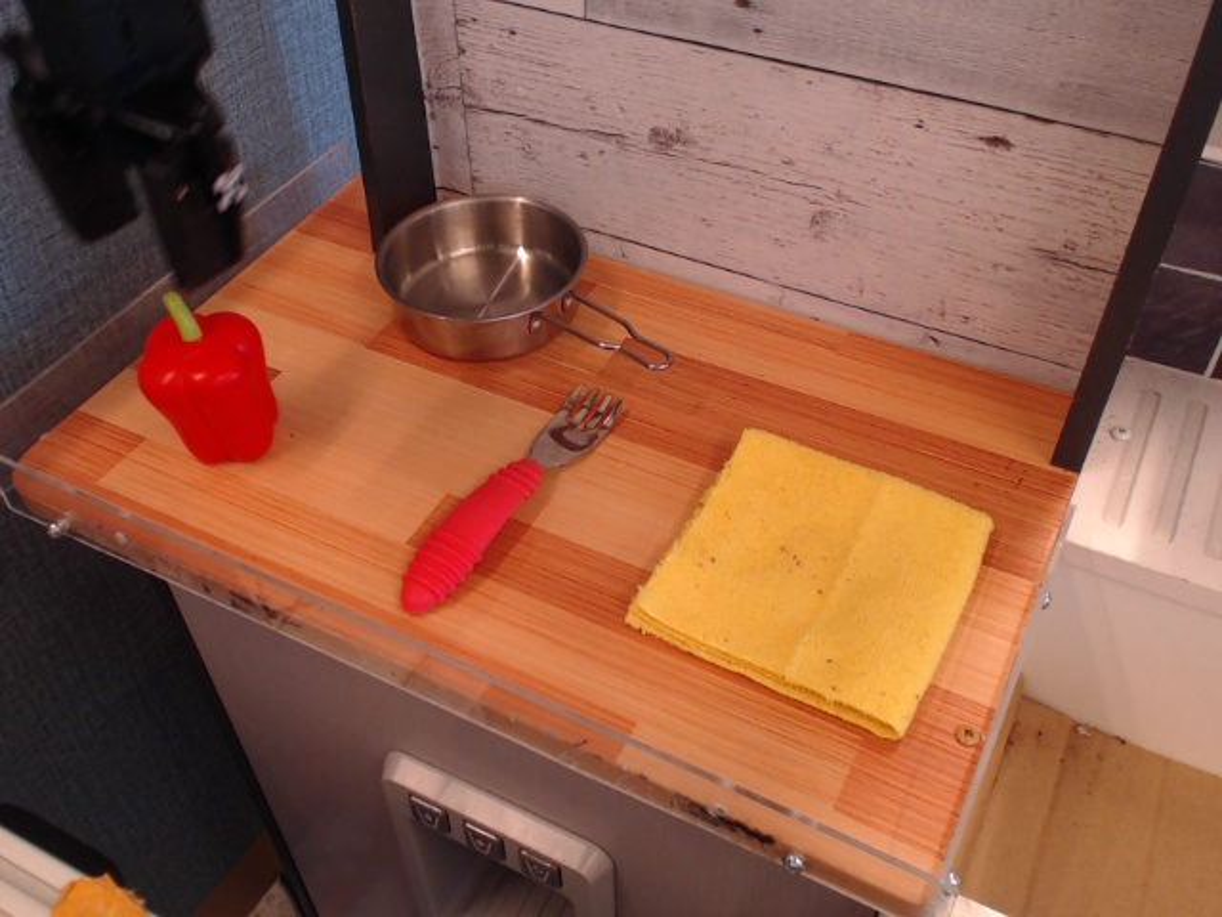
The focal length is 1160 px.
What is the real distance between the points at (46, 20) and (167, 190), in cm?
5.9
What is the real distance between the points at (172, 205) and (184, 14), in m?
0.062
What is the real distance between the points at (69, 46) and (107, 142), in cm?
3.8
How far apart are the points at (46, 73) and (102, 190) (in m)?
0.056
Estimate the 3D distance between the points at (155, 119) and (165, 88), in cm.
1.7
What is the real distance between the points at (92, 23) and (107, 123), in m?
0.046
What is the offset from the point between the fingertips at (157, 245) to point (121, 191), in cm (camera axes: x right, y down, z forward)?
-1.7, -2.1, 0.9
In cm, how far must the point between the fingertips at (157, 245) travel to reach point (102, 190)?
2.9
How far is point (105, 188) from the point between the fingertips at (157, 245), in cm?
2.9
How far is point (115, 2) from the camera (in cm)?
34.8
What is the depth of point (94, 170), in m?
0.410
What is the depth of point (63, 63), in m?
0.357
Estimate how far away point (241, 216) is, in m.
0.391
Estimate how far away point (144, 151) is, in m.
0.373
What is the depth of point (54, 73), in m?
0.363
